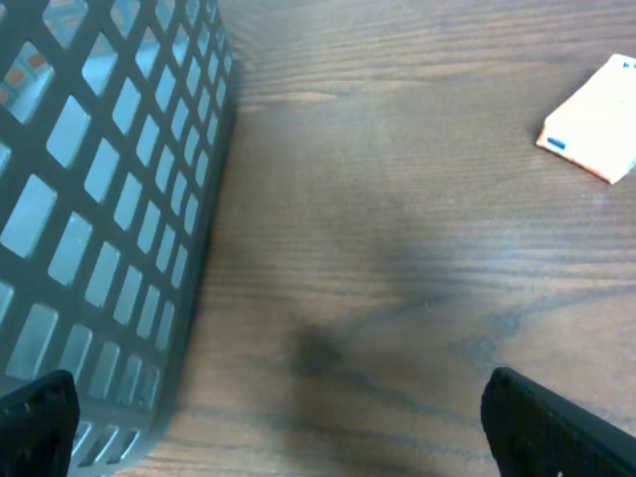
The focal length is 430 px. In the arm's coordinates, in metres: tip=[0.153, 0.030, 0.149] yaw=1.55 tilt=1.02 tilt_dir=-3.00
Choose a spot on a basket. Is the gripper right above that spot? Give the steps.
Basket: pixel (43, 117)
Where the gripper would land: (349, 453)
Error right in the image ~ -0.073 m
Error up in the image ~ 0.084 m
Image right, in the arm's axes = (cos(yaw), sin(yaw)) = (cos(1.55), sin(1.55)) = (0.021, 1.000)
Image up, in the arm's axes = (-sin(yaw), cos(yaw)) = (-1.000, 0.021)
Move = error right * image right + error up * image up = -0.073 * (0.021, 1.000) + 0.084 * (-1.000, 0.021) = (-0.086, -0.071) m
Target = tip + move = (0.153, 0.030) + (-0.086, -0.071) = (0.067, -0.041) m
Distance to move = sqrt((-0.086)**2 + (-0.071)**2) = 0.112 m
Lined up (within 0.02 m)? 0.112 >= 0.02, so no
